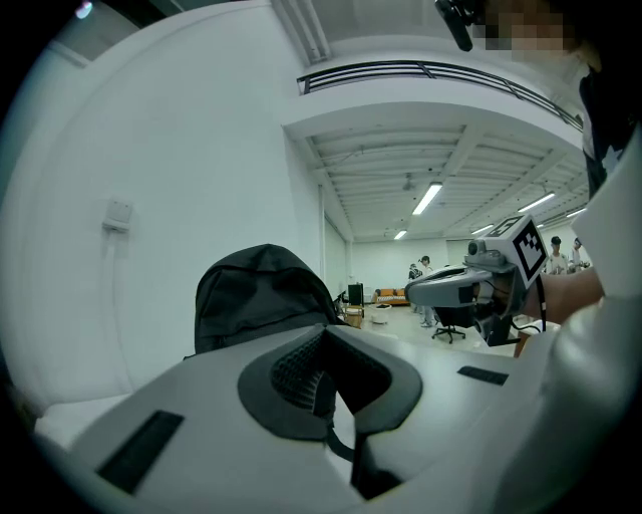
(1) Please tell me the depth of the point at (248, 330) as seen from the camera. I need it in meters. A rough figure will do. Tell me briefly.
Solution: Approximately 0.2 m.
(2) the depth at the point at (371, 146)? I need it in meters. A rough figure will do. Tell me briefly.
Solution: About 1.6 m from the camera.
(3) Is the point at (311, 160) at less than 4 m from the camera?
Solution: yes
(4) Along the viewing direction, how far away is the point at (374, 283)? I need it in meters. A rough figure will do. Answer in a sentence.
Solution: I'd say 4.3 m.
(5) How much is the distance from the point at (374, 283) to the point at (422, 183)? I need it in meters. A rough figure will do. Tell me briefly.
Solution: Approximately 3.0 m.
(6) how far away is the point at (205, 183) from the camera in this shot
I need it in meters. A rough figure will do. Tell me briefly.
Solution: Roughly 0.5 m.
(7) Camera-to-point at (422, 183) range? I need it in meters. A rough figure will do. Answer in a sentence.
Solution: It's roughly 2.2 m from the lens.
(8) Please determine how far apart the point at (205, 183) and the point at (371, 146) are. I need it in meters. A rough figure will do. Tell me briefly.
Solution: ~1.9 m
